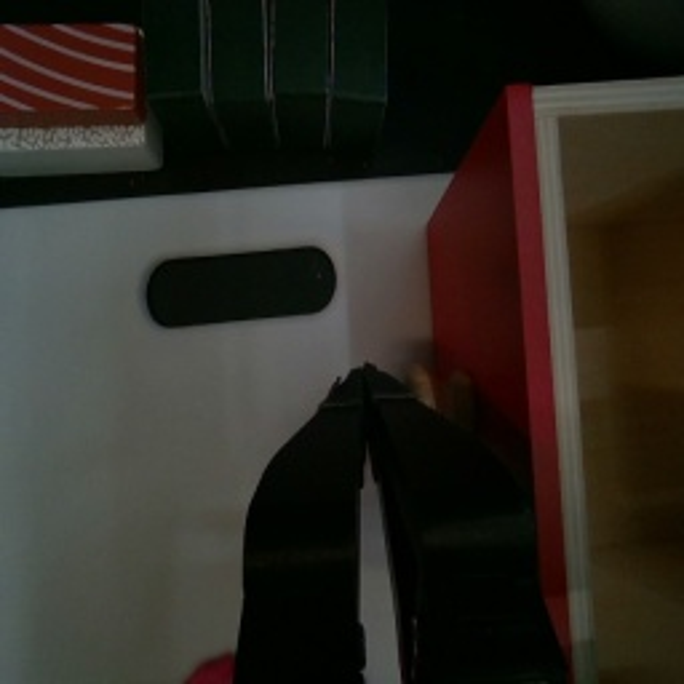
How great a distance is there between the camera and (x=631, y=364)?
0.727ft

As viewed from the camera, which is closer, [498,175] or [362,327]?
[498,175]

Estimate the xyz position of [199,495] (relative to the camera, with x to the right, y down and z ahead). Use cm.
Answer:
(-7.2, 5.9, 21.4)

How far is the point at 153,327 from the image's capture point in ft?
0.72

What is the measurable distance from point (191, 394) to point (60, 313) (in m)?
0.08

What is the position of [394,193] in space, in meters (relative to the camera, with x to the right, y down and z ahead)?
(0.030, -0.061, 0.228)

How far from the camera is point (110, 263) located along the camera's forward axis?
0.22 metres

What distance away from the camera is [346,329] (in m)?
0.22

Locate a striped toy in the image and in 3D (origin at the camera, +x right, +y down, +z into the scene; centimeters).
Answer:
[70, 68], at (-12.4, -9.5, 19.1)

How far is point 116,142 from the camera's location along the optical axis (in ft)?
0.67

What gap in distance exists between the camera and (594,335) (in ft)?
0.73

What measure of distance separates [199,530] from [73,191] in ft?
0.49

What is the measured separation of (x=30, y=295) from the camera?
0.712 feet

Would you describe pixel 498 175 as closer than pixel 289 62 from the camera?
Yes

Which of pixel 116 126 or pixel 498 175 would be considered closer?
pixel 498 175

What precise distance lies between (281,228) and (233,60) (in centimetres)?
6.4

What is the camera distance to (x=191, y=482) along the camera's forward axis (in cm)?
21.4

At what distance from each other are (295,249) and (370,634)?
0.509 ft

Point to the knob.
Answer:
(423,383)
